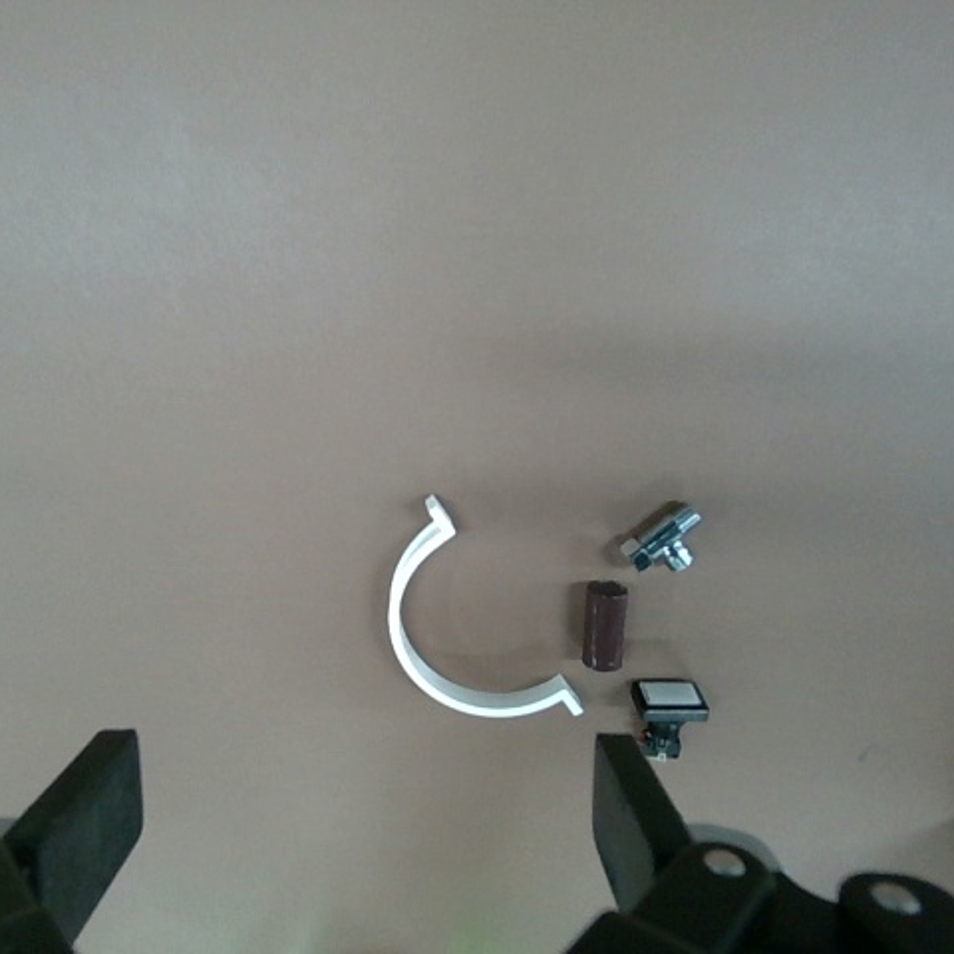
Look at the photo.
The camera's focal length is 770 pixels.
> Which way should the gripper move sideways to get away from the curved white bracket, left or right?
left
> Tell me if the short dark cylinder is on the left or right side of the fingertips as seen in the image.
right
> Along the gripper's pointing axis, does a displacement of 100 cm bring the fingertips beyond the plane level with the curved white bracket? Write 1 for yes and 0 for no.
1
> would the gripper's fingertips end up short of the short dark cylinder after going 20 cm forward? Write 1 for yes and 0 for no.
1
